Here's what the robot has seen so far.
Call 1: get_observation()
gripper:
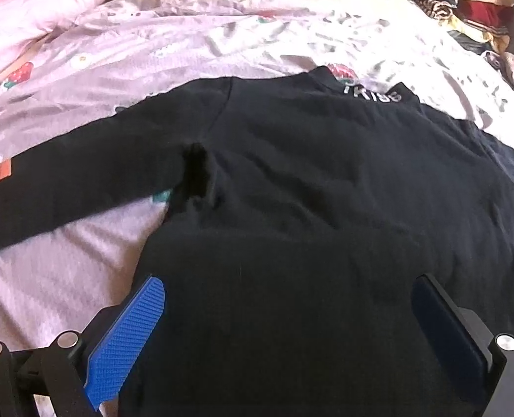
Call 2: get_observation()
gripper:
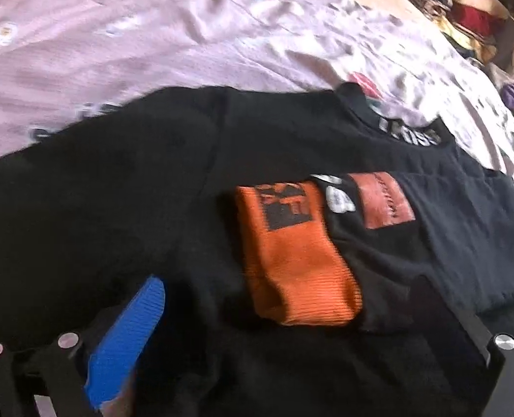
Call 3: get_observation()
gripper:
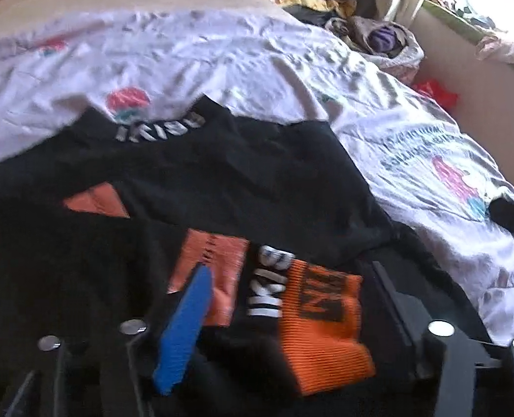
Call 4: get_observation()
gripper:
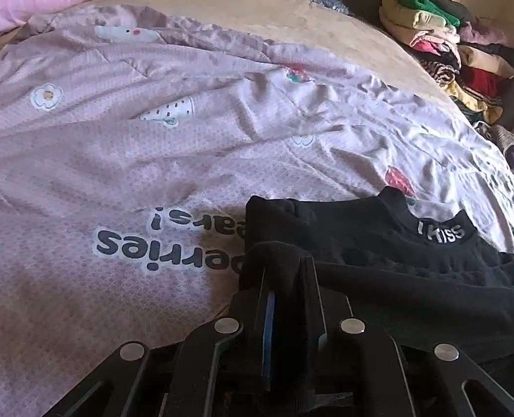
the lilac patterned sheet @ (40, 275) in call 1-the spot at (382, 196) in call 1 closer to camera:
the lilac patterned sheet @ (40, 275) in call 1
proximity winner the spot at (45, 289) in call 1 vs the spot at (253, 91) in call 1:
the spot at (45, 289) in call 1
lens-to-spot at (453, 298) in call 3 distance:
0.22 m
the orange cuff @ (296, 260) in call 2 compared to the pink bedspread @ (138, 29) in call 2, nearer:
the orange cuff
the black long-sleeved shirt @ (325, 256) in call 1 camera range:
0.21 m
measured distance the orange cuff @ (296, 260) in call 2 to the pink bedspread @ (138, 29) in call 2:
0.27 m
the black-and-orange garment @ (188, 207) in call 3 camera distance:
0.23 m
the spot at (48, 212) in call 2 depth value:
0.14 m
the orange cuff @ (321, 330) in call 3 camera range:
0.18 m
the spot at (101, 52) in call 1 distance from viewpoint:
0.41 m
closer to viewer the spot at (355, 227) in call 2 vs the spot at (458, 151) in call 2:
the spot at (355, 227) in call 2
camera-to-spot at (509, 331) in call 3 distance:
0.21 m
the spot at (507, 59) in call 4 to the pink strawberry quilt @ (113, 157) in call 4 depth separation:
1.01 m
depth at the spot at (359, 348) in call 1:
0.18 m
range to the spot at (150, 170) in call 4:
0.23 m
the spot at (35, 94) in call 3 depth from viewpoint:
0.29 m
